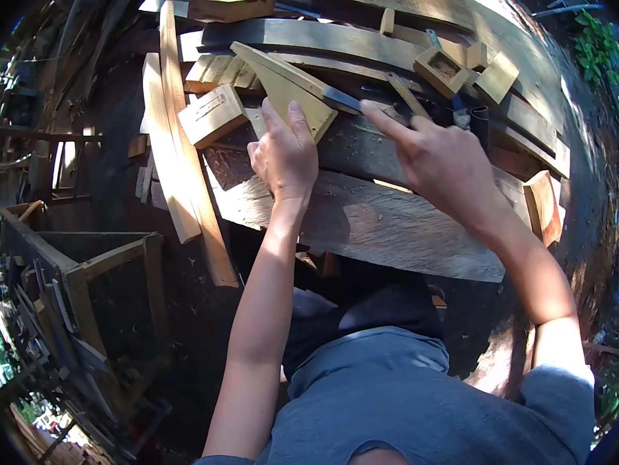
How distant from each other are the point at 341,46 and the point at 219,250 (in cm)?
38.5

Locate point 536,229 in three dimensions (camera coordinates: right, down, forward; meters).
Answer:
(0.438, -0.005, 0.301)

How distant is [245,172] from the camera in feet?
1.163

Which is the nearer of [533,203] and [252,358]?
[252,358]

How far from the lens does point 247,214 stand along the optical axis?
1.205 feet

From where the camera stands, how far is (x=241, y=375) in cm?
22.0

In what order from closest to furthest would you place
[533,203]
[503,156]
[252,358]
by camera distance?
[252,358] < [533,203] < [503,156]

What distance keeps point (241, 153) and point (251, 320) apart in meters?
0.247

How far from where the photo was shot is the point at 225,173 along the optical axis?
1.174 feet

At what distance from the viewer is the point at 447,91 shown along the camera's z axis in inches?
11.28

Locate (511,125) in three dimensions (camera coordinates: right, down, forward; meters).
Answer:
(0.385, -0.207, 0.296)

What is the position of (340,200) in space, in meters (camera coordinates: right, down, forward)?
(0.045, -0.047, 0.350)

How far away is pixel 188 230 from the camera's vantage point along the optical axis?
0.323 m

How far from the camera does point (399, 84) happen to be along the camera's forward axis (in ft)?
1.019

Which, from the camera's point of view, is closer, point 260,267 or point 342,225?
point 260,267

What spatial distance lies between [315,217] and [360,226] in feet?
0.224

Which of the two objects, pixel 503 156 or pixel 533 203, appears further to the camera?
pixel 503 156

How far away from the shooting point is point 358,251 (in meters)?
0.360

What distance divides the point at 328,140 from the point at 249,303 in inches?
9.66

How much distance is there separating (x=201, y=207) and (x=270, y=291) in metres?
0.178

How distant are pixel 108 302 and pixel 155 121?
1719 millimetres

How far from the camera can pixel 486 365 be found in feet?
3.696

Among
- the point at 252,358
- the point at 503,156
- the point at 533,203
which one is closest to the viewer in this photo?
the point at 252,358
